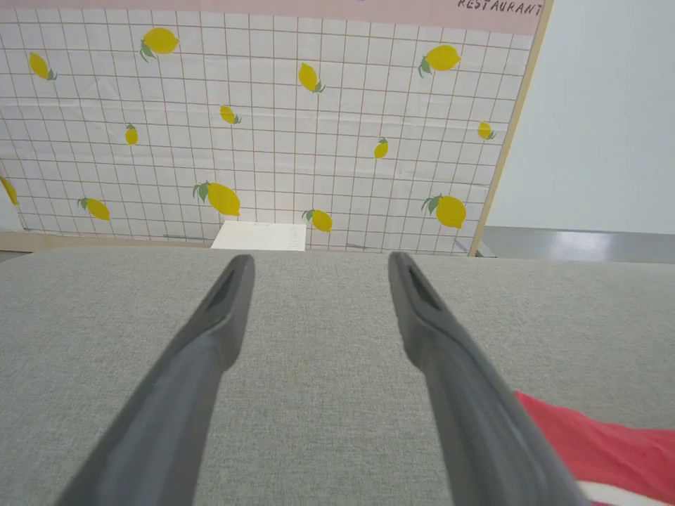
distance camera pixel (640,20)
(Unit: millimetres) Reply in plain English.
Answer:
Pixel (640,20) has a depth from the camera of 876 millimetres.
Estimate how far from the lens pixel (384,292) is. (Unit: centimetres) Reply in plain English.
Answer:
Measured from the camera, pixel (384,292) is 34.2 centimetres away.
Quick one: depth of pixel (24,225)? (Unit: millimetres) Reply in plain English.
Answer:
The camera sees pixel (24,225) at a depth of 884 millimetres.
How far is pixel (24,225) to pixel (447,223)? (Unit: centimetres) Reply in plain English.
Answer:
The distance from pixel (24,225) to pixel (447,223) is 119.0 centimetres.
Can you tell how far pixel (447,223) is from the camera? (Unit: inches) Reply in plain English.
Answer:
Pixel (447,223) has a depth from the camera of 37.4 inches.
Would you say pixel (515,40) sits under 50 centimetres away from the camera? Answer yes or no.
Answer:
no
